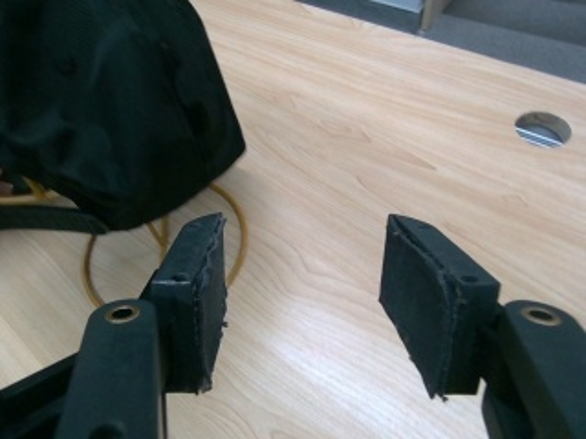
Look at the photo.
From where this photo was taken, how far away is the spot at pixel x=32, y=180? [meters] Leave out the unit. 0.165
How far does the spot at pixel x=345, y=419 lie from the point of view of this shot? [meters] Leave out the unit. 0.288
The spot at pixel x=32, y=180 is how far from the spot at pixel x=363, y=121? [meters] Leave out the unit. 0.355
